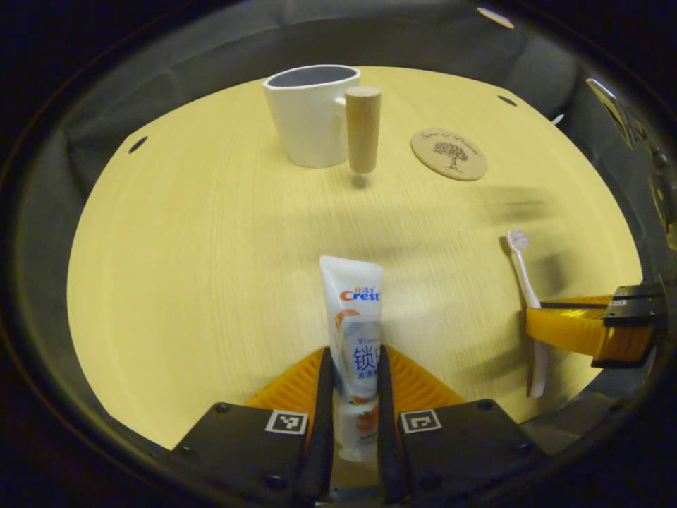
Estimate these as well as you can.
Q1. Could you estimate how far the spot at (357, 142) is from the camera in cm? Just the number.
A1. 13.9

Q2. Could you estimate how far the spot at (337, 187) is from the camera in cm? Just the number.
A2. 19.2

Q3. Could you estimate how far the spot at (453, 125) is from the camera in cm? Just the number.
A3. 22.5

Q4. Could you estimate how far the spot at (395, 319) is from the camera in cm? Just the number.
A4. 15.1

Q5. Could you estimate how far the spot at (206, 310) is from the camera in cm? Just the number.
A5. 15.9

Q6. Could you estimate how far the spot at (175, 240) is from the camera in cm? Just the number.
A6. 18.3

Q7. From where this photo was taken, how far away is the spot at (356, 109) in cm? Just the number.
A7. 11.0

